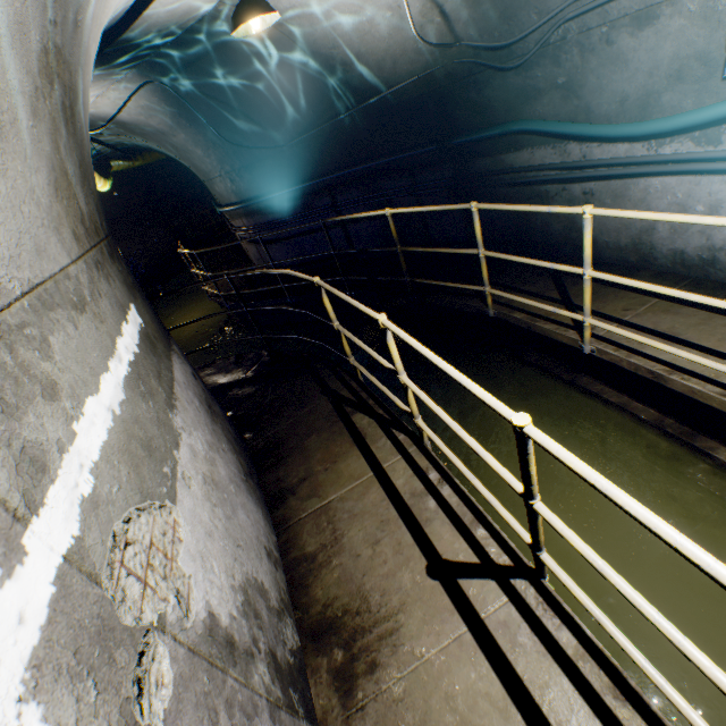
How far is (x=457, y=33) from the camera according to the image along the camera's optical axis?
3.91 m

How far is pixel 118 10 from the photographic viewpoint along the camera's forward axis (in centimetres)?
327

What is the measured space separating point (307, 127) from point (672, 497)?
6.77m

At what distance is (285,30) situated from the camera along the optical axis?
457cm

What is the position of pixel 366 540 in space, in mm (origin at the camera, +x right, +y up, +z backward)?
(28, -1244, -2543)

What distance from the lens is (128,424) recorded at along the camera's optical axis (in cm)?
152

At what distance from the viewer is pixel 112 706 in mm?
832

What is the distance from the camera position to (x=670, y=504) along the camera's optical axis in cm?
298

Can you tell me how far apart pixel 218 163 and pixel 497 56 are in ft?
17.6

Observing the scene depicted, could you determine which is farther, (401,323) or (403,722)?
(401,323)

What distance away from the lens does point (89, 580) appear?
0.93 m

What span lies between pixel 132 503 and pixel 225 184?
25.6ft

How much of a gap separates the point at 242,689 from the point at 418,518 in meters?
1.45

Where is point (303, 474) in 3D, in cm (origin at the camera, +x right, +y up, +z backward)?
(-53, -100, -323)

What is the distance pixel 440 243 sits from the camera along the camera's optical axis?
243 inches

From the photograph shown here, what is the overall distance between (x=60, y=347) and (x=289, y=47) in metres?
5.48

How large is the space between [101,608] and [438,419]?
4.00 metres

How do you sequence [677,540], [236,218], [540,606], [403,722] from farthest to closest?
[236,218] → [540,606] → [403,722] → [677,540]

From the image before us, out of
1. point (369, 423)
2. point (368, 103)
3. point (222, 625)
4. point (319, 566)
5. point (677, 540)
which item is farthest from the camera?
point (368, 103)

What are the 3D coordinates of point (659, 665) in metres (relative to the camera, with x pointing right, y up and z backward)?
(1.88, -1.91, -2.30)

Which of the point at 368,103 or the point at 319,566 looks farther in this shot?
the point at 368,103

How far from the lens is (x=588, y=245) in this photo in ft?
9.25
